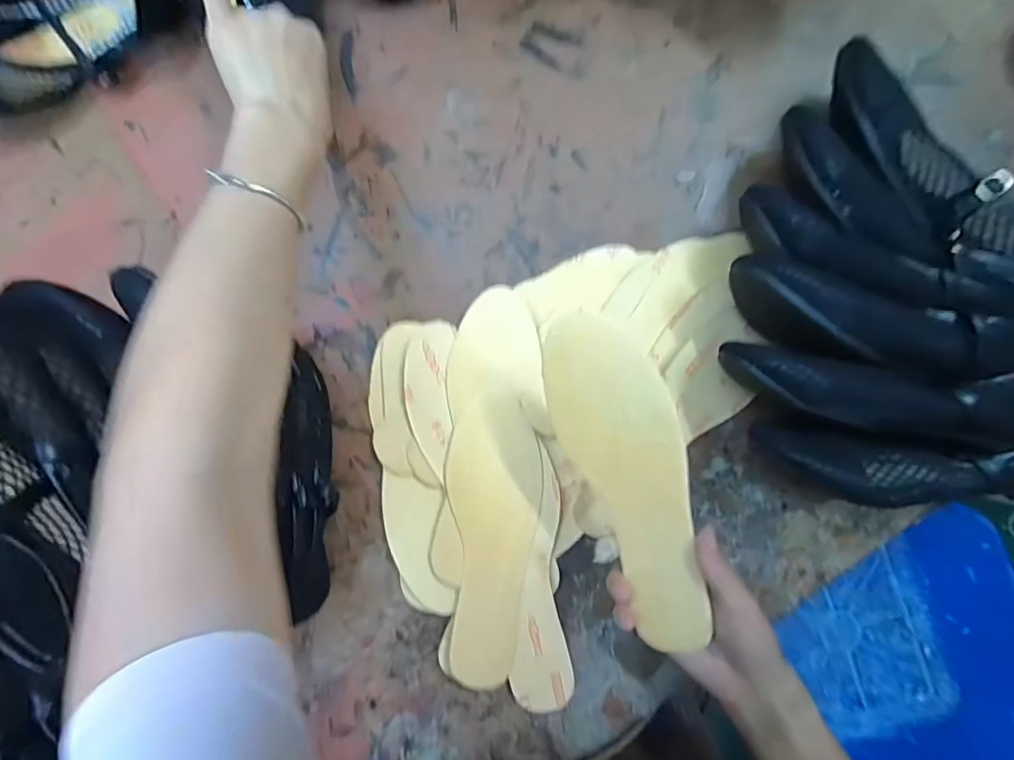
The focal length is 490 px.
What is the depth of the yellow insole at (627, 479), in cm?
31.3
